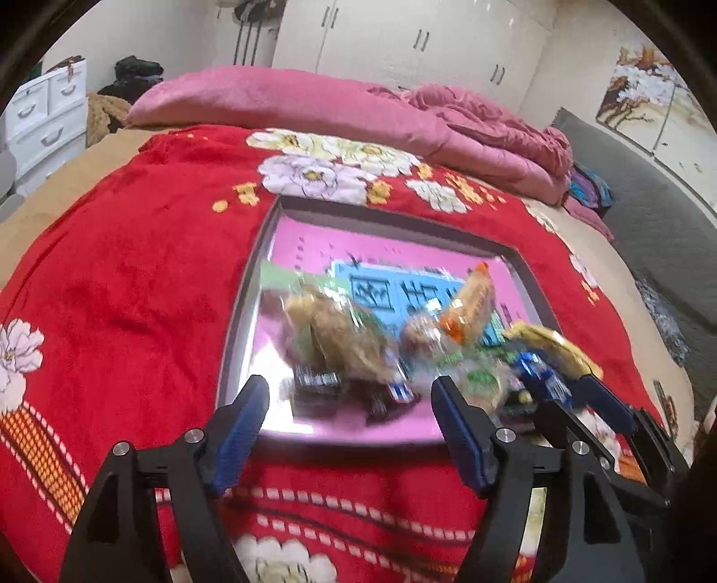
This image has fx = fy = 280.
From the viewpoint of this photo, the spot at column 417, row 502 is 0.138 meters away.
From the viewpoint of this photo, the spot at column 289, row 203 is 0.266 meters away.
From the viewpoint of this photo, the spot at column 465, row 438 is 0.079 meters away.
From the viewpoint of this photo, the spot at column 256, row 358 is 0.176 meters away.
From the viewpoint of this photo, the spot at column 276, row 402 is 0.161 meters away.
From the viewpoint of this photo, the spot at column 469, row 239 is 0.309 meters away.
